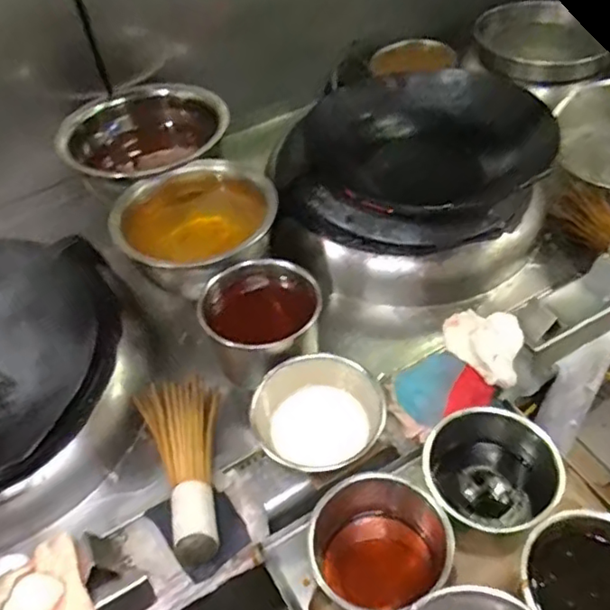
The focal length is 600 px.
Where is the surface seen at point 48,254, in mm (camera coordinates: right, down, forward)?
(-405, -81, 941)

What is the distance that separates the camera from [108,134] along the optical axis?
117.6 centimetres

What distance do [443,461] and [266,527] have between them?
9.47 inches

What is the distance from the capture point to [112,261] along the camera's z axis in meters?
1.27

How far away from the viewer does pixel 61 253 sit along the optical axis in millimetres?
943

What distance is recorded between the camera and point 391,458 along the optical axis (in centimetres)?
81.6

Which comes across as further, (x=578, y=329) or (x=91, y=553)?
(x=578, y=329)

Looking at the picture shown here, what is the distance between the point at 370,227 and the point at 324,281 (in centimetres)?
13.6

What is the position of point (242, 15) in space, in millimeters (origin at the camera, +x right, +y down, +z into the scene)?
(-161, -741, 1527)

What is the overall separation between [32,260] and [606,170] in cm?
102.4

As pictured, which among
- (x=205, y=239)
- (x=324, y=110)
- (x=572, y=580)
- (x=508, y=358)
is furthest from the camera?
(x=324, y=110)

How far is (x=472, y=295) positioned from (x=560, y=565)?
0.50 m

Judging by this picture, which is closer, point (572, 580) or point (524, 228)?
point (572, 580)

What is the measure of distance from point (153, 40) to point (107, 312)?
788 millimetres

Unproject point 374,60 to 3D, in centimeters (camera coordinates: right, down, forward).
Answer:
(15.8, -55.2, 134.7)

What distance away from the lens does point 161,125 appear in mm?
1209

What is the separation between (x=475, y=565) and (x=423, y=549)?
6.9 cm

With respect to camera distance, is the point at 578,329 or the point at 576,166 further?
the point at 576,166

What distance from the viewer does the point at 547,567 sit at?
65.3cm

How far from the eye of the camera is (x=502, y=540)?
28.71 inches

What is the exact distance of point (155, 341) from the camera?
100.3 cm

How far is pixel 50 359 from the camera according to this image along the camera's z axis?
0.90 metres

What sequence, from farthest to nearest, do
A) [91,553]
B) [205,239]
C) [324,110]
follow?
[324,110] > [205,239] > [91,553]
